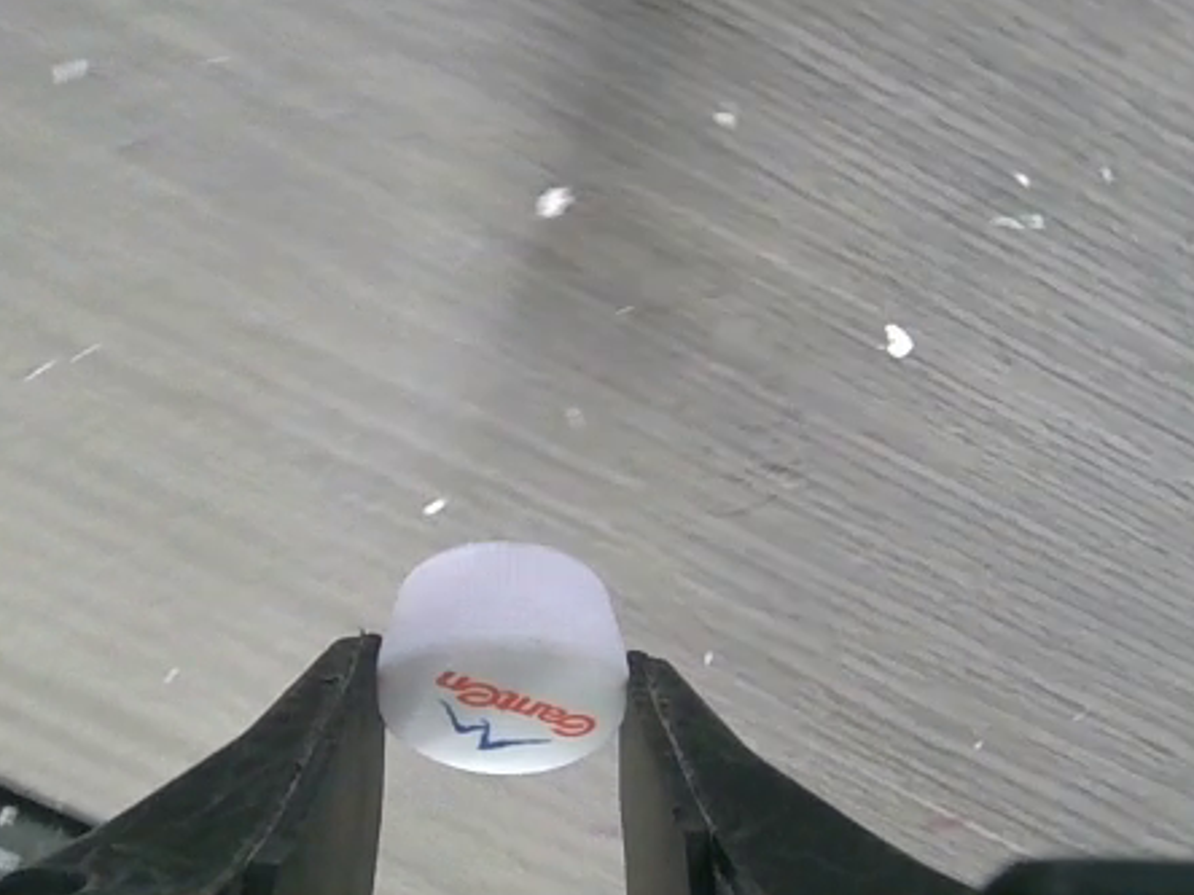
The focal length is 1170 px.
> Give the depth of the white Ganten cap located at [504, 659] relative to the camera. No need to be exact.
It's about 13 centimeters away.
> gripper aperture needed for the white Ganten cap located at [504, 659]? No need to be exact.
Close to 3 centimeters.
